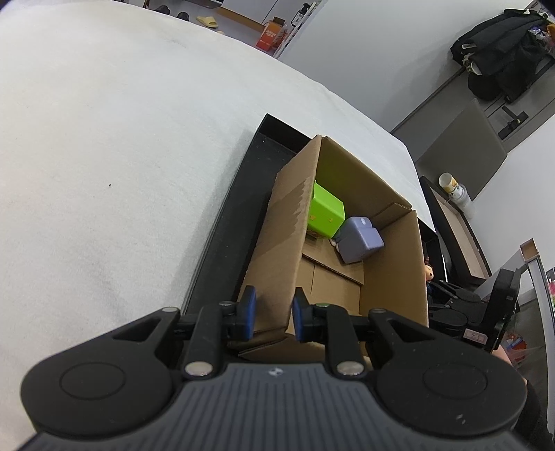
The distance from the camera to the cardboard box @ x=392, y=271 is 266 mm.
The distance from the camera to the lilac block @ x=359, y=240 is 288 mm.
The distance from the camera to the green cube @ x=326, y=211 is 267 mm.
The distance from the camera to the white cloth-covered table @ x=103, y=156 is 221 mm.
